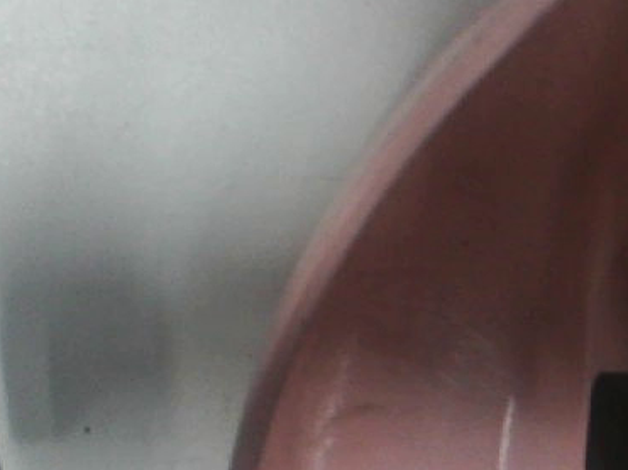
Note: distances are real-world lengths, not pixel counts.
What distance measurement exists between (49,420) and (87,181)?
0.135 feet

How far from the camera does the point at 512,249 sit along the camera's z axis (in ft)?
0.413

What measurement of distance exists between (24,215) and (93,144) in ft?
0.051

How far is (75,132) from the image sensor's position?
12.4 centimetres

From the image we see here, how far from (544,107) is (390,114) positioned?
0.022 m

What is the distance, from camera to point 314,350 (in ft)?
0.422

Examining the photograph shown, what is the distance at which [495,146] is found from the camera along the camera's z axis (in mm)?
122

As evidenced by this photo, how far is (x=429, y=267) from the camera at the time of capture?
0.413ft

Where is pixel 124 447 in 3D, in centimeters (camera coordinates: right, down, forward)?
(-3.2, 3.5, 14.1)

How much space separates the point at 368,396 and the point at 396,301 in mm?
16

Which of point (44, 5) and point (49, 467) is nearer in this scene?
point (44, 5)

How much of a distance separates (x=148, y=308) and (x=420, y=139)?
50mm

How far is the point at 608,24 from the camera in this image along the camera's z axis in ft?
0.386

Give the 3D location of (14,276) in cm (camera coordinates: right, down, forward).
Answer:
(-4.6, 0.6, 13.0)

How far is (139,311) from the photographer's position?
0.438ft

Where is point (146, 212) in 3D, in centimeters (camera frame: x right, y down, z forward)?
(-2.6, -0.4, 12.8)

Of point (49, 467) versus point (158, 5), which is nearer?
point (158, 5)

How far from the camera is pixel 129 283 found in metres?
0.132

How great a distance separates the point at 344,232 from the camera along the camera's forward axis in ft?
0.413
